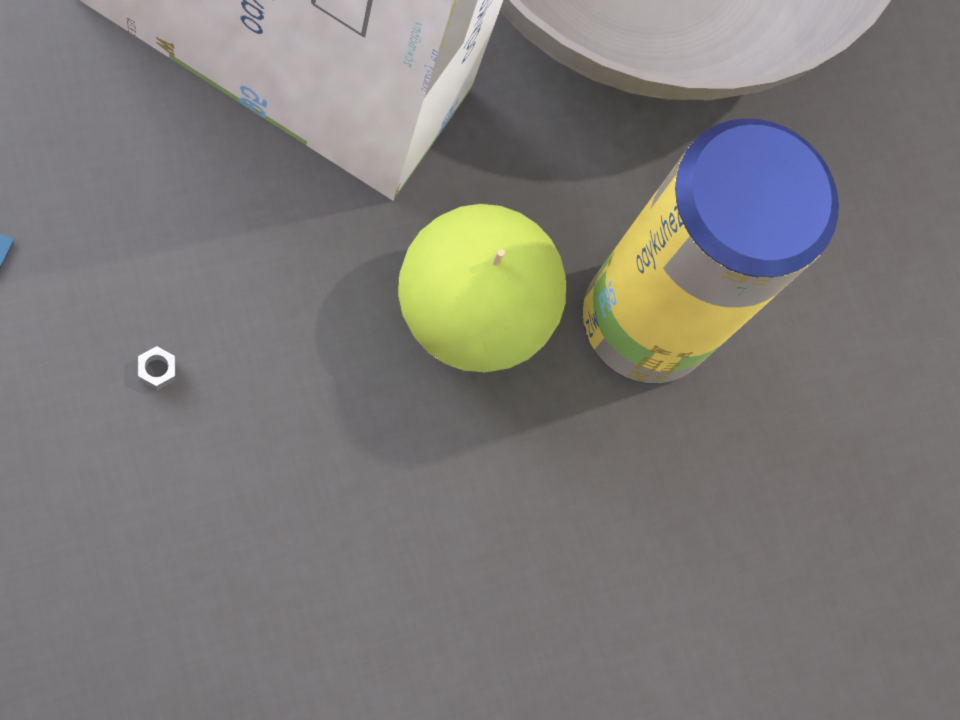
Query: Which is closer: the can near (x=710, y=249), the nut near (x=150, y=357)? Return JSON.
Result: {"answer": "can"}
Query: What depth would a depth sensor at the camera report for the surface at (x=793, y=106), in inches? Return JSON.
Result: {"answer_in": 25.2}
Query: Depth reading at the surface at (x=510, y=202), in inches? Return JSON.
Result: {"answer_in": 23.9}
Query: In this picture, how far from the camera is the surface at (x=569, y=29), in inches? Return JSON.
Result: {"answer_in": 24.5}
